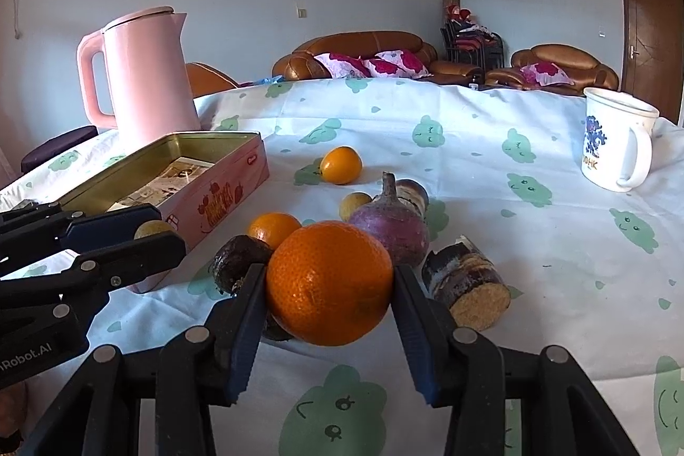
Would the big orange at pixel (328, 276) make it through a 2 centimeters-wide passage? no
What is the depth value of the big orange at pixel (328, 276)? From the viewpoint of this photo, the big orange at pixel (328, 276) is 99 millimeters away.
